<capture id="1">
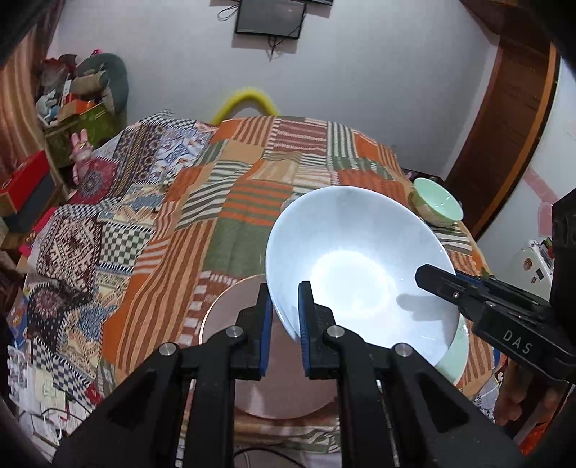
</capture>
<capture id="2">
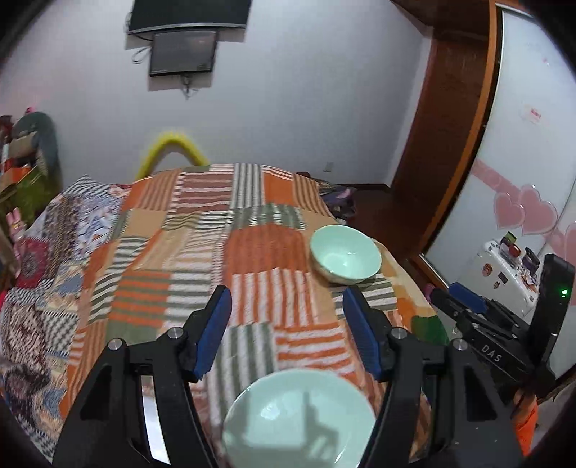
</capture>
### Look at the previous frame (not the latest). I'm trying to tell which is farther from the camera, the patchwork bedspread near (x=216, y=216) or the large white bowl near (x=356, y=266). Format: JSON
{"result": "patchwork bedspread"}

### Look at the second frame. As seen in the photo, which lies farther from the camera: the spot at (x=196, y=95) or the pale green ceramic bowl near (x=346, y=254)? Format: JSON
{"result": "spot at (x=196, y=95)"}

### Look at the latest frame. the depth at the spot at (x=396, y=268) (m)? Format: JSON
{"result_m": 0.48}

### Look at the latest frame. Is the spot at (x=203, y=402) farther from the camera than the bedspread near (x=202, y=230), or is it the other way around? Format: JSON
{"result": "bedspread near (x=202, y=230)"}

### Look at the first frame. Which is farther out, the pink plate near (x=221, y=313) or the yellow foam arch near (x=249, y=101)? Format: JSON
{"result": "yellow foam arch"}

